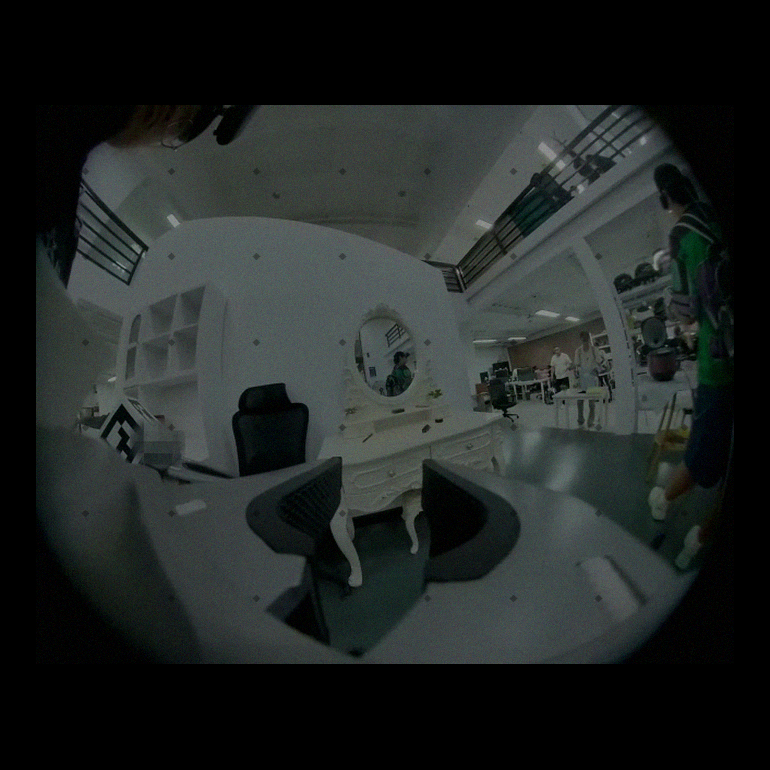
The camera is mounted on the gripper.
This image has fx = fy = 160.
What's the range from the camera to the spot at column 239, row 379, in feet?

3.1

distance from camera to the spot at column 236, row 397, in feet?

3.0

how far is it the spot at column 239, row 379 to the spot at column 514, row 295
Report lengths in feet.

14.4

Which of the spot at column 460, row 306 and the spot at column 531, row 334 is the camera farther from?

spot at column 531, row 334

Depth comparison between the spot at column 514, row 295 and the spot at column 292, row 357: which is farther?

spot at column 514, row 295

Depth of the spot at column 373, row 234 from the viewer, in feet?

9.7

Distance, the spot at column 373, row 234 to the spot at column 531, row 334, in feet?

17.5

